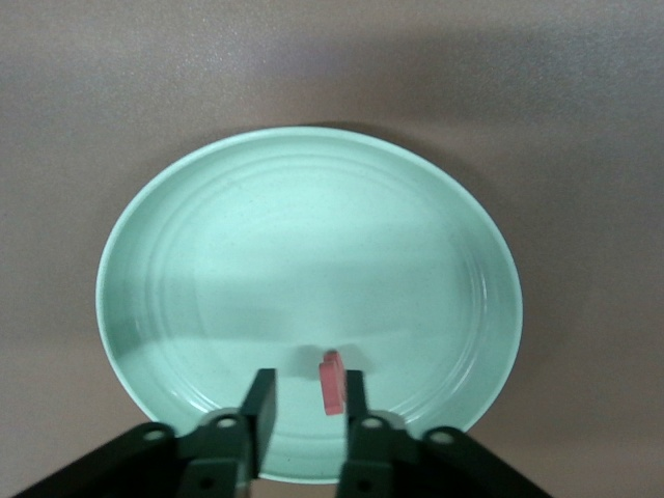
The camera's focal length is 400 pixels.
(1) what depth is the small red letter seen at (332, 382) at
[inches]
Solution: Roughly 7.9 in.
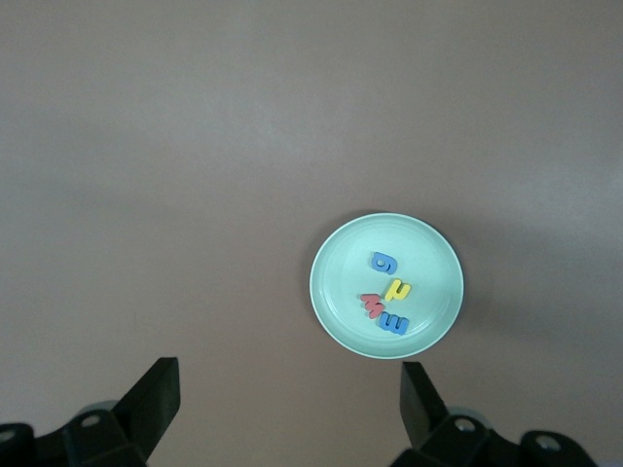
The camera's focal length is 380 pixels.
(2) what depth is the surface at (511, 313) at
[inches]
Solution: Roughly 19.9 in.
